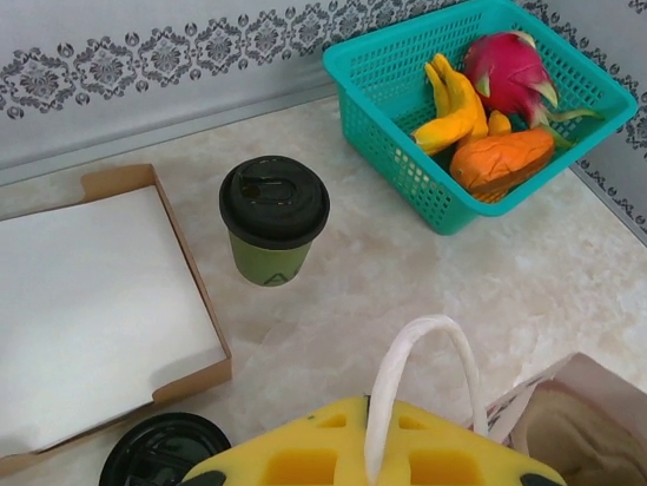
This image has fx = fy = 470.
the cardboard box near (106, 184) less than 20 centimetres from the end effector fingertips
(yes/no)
No.
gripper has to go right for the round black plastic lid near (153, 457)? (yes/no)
No.
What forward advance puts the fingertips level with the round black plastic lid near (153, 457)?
Approx. 6.6 inches.
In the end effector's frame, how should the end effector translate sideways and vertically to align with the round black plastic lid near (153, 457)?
6.3 inches to the left, 8.3 inches down.
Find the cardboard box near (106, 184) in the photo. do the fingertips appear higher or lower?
Lower.
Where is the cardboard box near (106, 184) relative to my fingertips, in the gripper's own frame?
9.7 inches to the left, 2.2 inches down, 13.3 inches forward.
